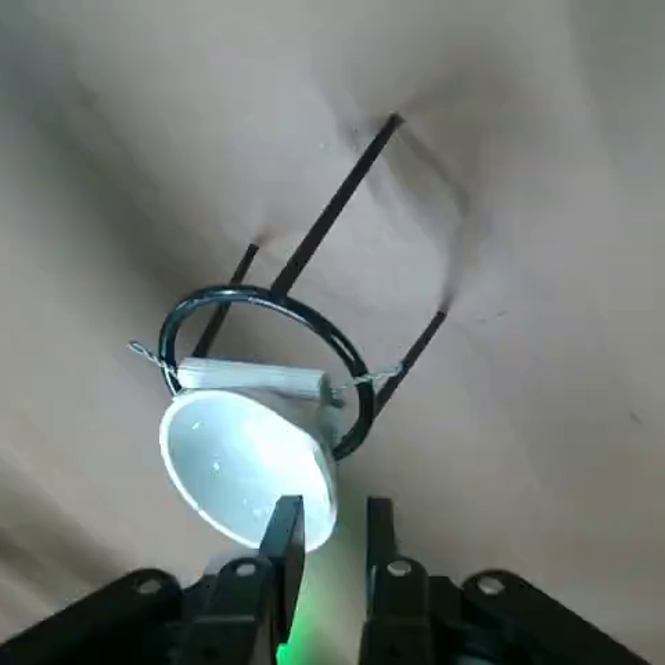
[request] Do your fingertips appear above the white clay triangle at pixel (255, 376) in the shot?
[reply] No
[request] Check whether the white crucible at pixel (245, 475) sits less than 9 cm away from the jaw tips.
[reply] Yes
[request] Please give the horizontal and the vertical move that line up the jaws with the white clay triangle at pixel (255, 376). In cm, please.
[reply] 2.7 cm to the left / 3.9 cm up
